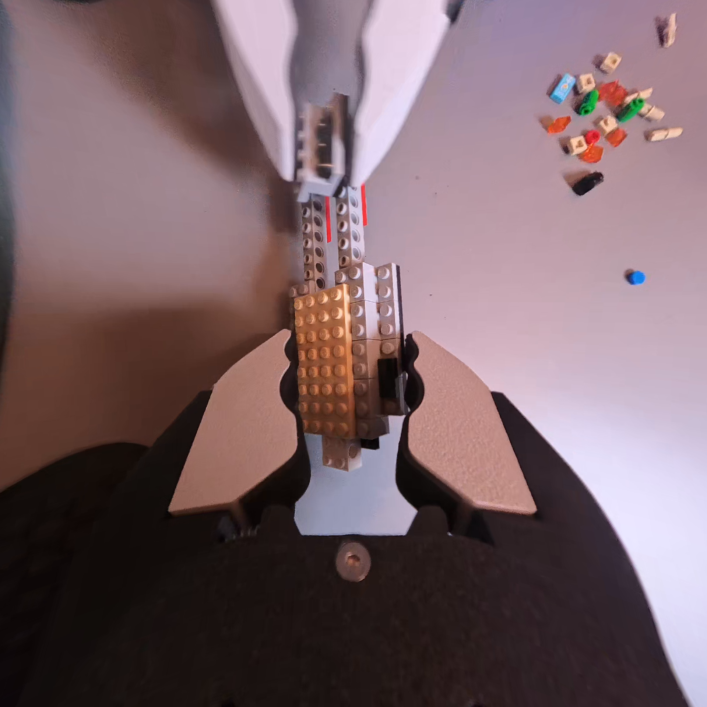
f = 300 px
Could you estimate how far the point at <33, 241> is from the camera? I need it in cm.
16.8
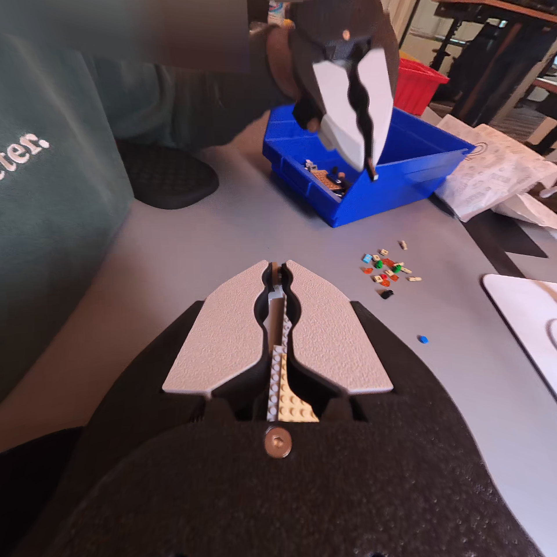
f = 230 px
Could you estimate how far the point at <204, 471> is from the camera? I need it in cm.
4.5
